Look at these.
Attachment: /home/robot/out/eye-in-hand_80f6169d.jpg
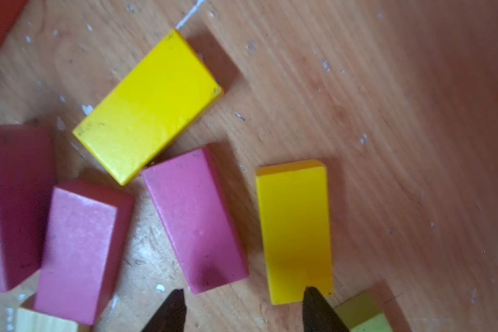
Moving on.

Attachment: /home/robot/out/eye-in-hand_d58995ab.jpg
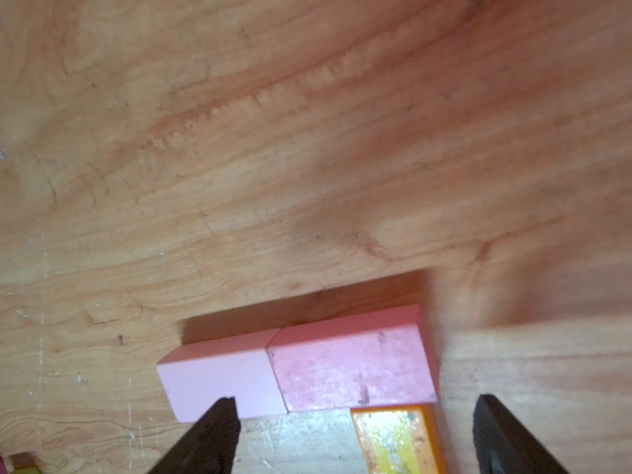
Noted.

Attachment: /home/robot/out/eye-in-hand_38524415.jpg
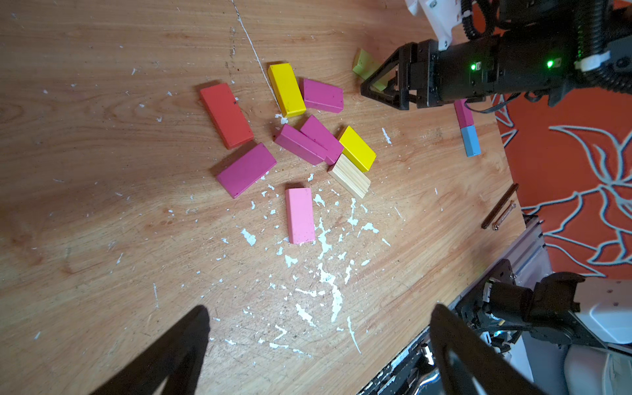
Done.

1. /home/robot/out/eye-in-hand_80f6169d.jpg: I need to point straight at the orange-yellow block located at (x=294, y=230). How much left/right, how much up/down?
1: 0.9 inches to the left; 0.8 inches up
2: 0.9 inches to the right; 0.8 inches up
2
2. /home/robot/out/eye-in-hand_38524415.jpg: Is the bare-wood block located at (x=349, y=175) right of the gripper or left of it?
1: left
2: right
2
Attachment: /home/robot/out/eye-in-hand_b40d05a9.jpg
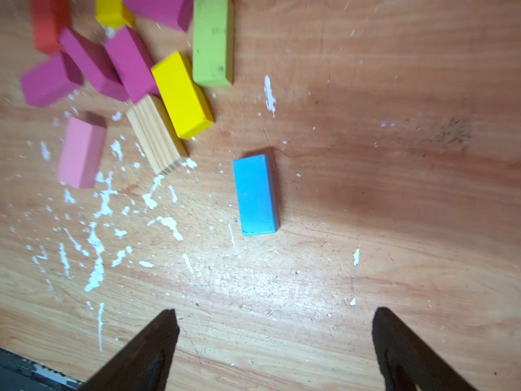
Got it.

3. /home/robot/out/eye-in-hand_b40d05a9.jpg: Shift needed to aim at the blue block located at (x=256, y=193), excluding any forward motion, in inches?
0.7 inches to the left; 0.3 inches up
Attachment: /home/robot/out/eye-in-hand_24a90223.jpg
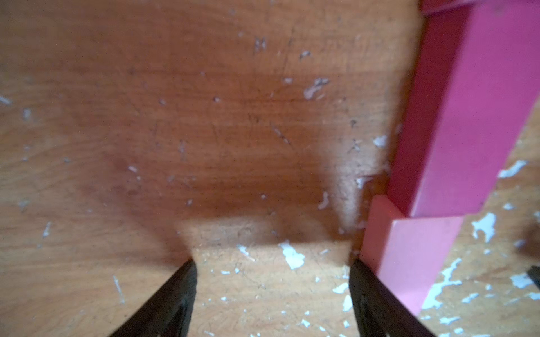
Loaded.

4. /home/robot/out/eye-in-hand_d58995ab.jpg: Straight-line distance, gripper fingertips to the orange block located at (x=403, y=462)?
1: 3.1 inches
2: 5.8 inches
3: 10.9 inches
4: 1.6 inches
4
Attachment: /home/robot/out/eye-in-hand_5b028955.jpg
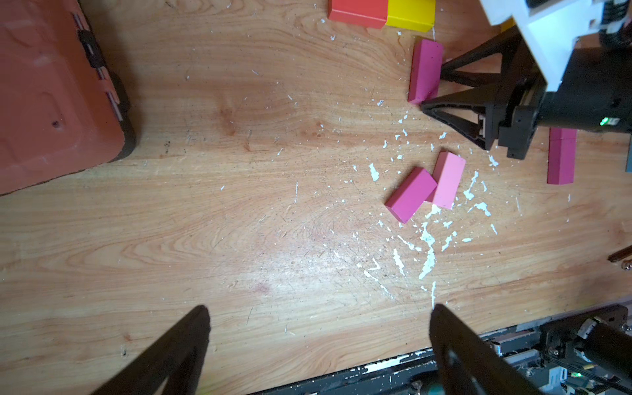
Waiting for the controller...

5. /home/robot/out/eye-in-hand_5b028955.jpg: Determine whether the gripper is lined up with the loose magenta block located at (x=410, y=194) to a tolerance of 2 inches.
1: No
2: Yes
1
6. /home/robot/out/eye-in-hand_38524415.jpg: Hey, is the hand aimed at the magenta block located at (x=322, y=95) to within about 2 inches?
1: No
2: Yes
1
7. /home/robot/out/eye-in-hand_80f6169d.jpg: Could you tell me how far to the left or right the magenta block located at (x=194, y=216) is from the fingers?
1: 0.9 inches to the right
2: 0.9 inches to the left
2
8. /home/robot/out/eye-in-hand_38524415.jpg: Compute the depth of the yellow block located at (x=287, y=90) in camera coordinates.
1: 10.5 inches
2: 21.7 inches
1
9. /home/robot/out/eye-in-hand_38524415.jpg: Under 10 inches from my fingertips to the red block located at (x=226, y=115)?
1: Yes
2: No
1
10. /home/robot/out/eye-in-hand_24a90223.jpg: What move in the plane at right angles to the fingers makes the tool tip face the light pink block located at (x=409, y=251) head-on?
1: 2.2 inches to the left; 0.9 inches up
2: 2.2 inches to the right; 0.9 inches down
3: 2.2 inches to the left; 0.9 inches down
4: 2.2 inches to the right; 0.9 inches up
4
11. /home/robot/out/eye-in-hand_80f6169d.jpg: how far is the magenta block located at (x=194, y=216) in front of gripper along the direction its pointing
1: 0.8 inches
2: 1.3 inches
1
